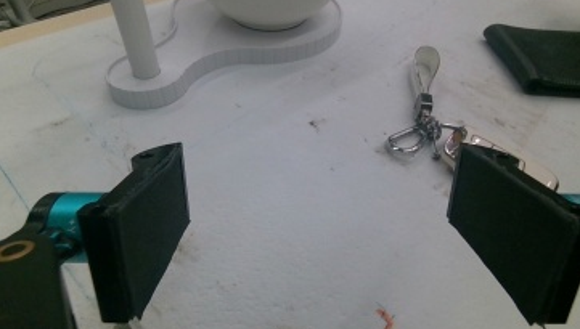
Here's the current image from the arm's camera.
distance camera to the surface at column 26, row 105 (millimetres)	246
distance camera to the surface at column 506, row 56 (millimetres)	320
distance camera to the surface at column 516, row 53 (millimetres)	311
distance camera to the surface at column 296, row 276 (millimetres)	173
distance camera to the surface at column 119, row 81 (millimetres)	254
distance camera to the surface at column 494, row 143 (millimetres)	250
